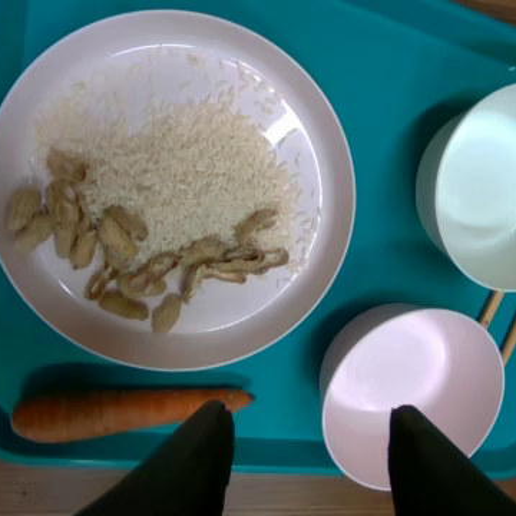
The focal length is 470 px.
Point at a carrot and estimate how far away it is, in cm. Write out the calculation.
Position in the image: (70, 416)
Edge pixels: (11, 420), (239, 408)
Span in the image = √((239 − 11)² + (420 − 408)²) = 228 px
Actual span ≈ 12.0 cm
Depth = focal length × actual span / span in the image = 470 × 12.0 / 228 = 24.7 cm
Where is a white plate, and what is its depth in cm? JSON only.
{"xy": [172, 55], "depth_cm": 23.6}
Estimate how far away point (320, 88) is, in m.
0.268
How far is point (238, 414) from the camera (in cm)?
29.8
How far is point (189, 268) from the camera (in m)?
0.257
